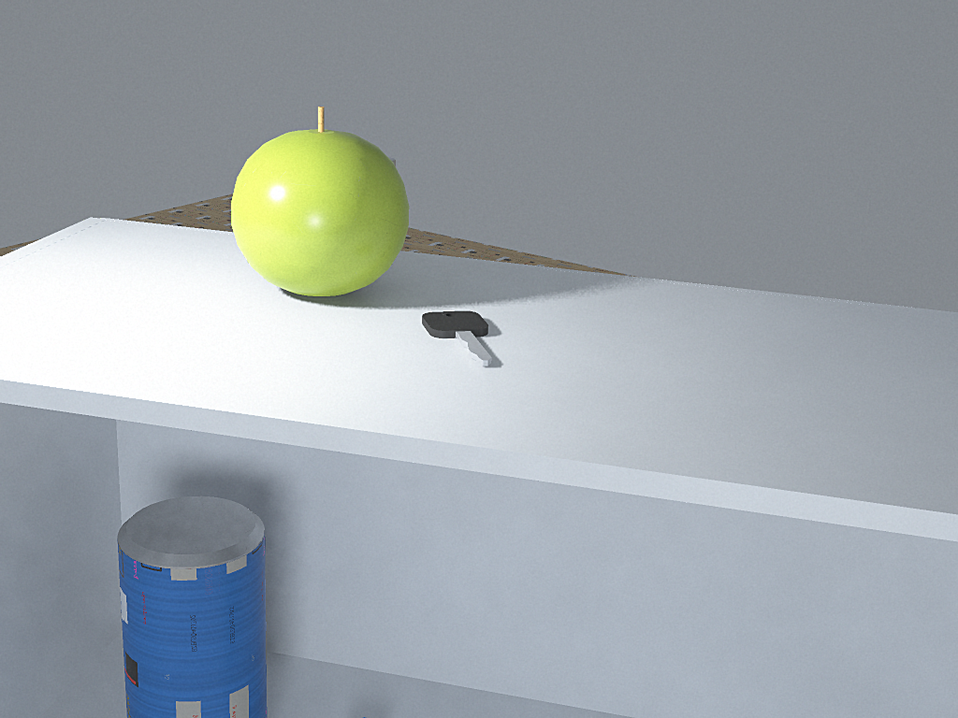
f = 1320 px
Looking through the camera, the spot at pixel column 952, row 360 is about 0.523 metres away.
For the spot at pixel column 423, row 382 versus the spot at pixel column 312, row 695, closer to the camera is the spot at pixel column 423, row 382.
The spot at pixel column 305, row 259 has a depth from the camera of 0.530 metres.
The key at column 460, row 330 appears at a camera distance of 0.520 metres.
The image puts the spot at pixel column 91, row 229 at a depth of 0.648 metres.
The distance from the camera to the spot at pixel column 186, row 618 is 0.584 metres.
In camera coordinates, the spot at pixel column 663, row 615 has a depth of 0.663 metres.
